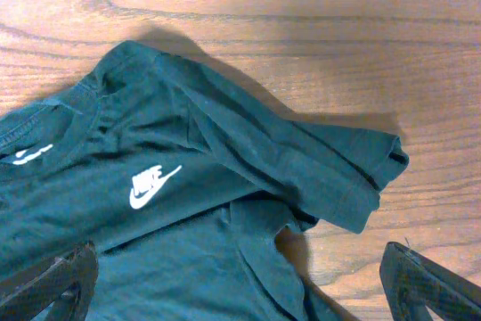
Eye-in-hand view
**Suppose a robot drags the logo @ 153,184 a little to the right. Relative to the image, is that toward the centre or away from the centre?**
Toward the centre.

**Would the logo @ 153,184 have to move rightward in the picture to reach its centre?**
Yes.

